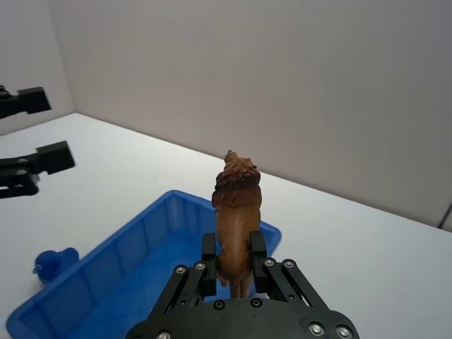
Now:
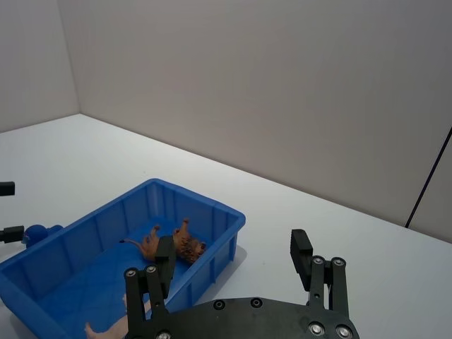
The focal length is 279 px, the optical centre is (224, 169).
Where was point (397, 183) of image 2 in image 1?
[432, 183]
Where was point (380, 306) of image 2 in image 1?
[431, 323]
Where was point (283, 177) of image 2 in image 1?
[303, 177]
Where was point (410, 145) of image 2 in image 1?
[449, 143]
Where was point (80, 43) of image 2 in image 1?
[72, 37]
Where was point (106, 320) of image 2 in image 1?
out of view
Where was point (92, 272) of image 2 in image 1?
[115, 301]
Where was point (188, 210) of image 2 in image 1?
[213, 223]
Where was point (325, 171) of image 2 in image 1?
[351, 171]
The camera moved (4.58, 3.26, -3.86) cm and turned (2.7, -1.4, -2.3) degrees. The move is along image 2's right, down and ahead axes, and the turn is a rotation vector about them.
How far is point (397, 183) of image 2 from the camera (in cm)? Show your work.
Match in image 1: (432, 183)
Lens distortion: small
Corrected for the turn = (432, 183) rotated by (-2.7, 1.4, 2.3) degrees = (443, 205)
Disparity in x = 443 - 397 = 46 px
Pixels from centre = 443 - 224 = 219 px
Depth = (focal length * move right - pixels from centre * move ahead) / disparity = (279 * 4.58 - 219 * (-3.86)) / 46 = (1277.82 - (-845.34)) / 46 = 2123.16 / 46 = 46.2 cm
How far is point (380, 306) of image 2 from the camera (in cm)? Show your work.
Match in image 1: (431, 323)
Lens distortion: small
Corrected for the turn = (431, 323) rotated by (-2.7, 1.4, 2.3) degrees = (441, 353)
Disparity in x = 441 - 380 = 61 px
Pixels from centre = 441 - 224 = 217 px
Depth = (focal length * move right - pixels from centre * move ahead) / disparity = (279 * 4.58 - 217 * (-3.86)) / 61 = (1277.82 - (-837.62)) / 61 = 2115.44 / 61 = 34.7 cm
